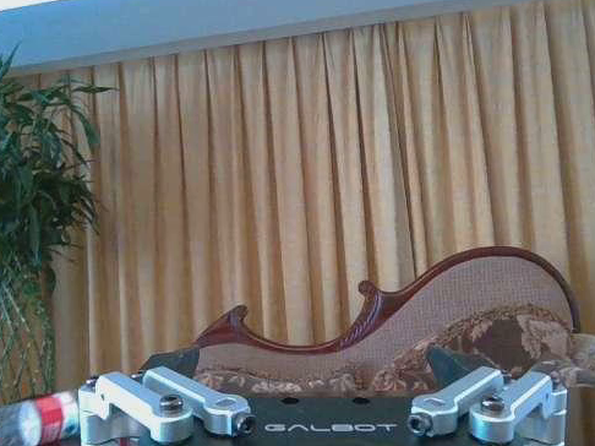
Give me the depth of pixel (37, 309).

About 2171 mm.

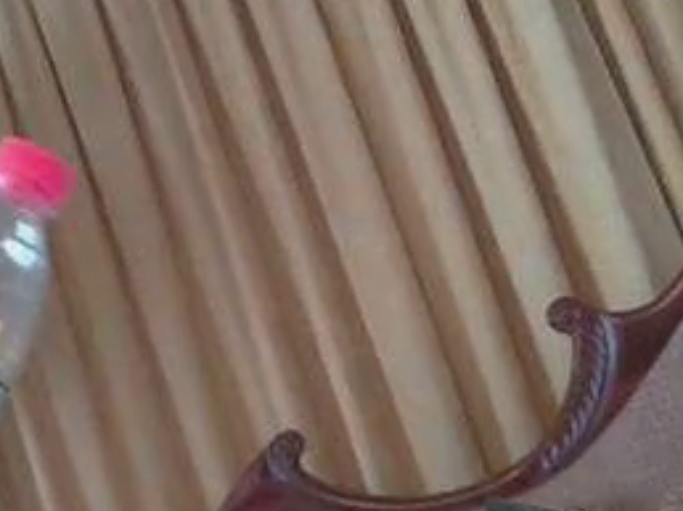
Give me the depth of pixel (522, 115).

About 2338 mm.

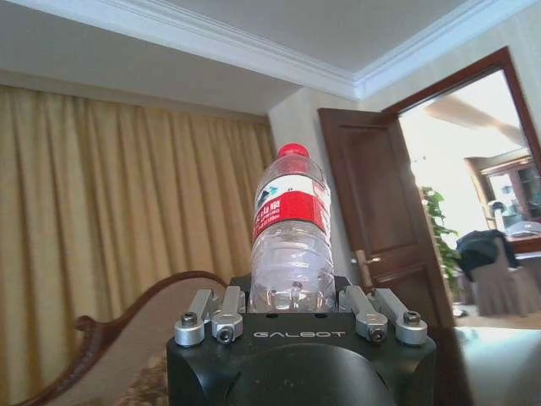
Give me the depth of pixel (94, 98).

About 2264 mm.

